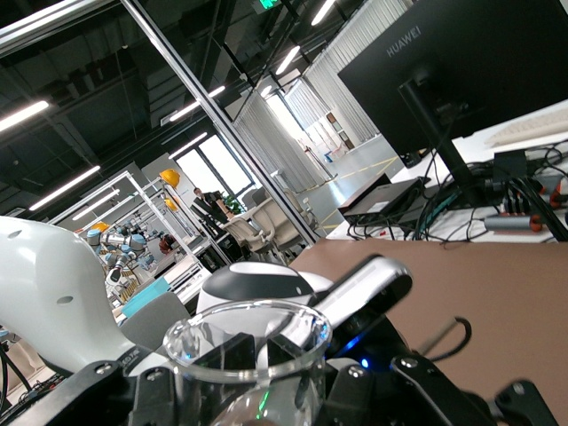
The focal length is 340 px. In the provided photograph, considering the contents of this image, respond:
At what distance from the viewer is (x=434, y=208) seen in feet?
2.802

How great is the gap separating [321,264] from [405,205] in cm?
31.2

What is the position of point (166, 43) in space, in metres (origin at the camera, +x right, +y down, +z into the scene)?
(-0.417, -0.596, 1.186)

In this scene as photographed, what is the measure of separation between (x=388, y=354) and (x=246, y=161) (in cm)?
111.5

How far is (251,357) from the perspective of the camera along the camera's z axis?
0.137 meters

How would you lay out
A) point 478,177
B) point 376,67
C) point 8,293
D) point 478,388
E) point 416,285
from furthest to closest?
point 376,67
point 478,177
point 416,285
point 478,388
point 8,293

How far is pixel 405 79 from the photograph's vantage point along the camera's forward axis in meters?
0.831

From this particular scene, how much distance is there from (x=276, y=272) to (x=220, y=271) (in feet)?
0.204

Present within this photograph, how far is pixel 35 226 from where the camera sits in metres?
0.362

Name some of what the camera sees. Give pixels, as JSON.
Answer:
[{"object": "glass", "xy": [248, 342]}]

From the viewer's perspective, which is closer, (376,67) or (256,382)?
(256,382)

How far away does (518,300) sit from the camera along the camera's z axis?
1.568 feet

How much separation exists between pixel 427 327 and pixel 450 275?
0.127 metres

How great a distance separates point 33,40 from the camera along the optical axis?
1103mm

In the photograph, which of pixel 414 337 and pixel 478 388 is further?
pixel 414 337

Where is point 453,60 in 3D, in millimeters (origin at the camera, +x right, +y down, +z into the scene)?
(351, -323, 717)

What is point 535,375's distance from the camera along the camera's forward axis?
376 millimetres

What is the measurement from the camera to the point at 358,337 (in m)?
0.225
